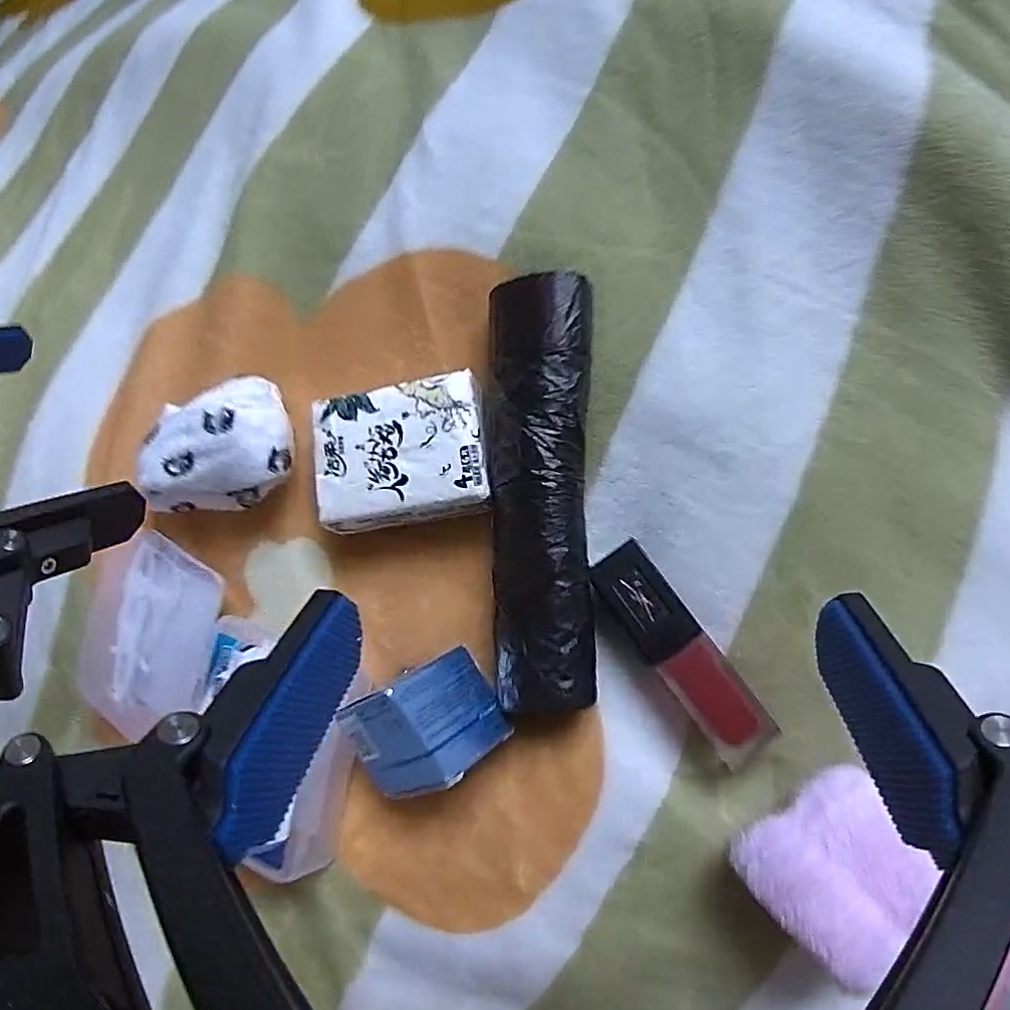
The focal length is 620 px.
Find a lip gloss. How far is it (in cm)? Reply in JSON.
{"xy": [624, 578], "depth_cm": 19.5}
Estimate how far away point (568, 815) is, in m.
0.18
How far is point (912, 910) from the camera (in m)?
0.12
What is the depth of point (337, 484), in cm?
20.2
